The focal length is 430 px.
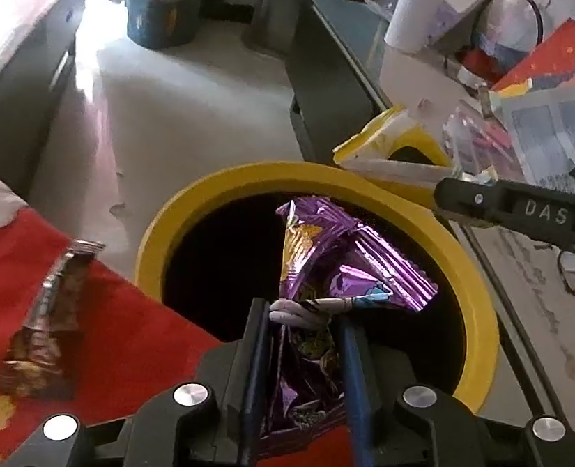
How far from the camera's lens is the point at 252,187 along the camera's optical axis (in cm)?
36.5

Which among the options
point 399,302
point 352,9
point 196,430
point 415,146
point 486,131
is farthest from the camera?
point 352,9

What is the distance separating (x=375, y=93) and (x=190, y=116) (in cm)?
76.4

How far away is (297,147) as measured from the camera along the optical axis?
4.374 ft

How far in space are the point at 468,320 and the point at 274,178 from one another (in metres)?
0.203

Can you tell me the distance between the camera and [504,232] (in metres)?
0.529

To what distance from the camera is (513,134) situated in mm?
632

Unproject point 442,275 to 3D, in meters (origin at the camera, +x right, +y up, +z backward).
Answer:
(0.136, -0.038, -0.358)

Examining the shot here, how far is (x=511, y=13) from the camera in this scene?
2.783ft

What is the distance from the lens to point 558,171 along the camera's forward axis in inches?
22.83

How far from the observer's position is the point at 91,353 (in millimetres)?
161

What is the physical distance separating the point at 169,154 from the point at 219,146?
0.523ft

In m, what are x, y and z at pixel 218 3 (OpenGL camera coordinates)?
(-0.348, 1.116, -1.855)

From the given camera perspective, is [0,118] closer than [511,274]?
No

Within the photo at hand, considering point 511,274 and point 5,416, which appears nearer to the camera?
point 5,416

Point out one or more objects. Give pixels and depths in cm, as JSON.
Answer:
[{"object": "brown wrapper", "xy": [47, 330], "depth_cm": 14.8}, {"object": "yellow bin", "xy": [476, 309], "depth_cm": 31.5}, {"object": "purple wrapper", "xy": [336, 267], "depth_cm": 12.2}]

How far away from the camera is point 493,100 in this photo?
781 millimetres

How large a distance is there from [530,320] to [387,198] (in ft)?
0.760
